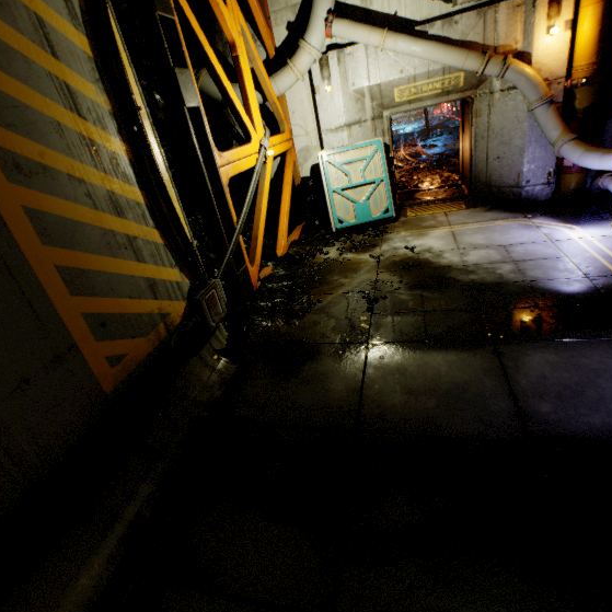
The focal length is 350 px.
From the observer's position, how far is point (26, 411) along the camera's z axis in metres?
2.58

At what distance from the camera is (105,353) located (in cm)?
326

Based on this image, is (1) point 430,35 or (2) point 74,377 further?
(1) point 430,35

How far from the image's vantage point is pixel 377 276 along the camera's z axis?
6554 mm

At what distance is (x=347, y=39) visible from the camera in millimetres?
7581

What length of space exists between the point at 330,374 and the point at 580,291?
3641mm

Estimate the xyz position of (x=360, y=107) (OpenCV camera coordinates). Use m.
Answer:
(1.33, -4.86, 8.47)

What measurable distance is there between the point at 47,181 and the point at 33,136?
345 millimetres

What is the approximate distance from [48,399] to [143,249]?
1750mm

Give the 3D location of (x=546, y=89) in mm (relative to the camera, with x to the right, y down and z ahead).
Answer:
(4836, -4373, 7097)

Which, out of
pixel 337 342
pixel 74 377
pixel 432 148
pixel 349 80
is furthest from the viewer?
pixel 432 148

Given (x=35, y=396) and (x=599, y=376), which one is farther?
(x=599, y=376)

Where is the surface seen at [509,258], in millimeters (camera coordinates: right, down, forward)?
(3495, -822, 6138)

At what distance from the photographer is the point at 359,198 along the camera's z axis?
8826 millimetres

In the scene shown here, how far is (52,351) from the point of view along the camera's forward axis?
2.77 metres

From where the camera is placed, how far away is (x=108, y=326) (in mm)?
3311

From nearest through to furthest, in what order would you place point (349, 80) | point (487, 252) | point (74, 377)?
point (74, 377) < point (487, 252) < point (349, 80)

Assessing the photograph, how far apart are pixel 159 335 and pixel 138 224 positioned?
1.25 meters

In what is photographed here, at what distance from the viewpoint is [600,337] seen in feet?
13.4

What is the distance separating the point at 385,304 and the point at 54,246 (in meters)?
4.38

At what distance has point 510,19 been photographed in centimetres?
698

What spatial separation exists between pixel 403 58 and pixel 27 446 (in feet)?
30.5
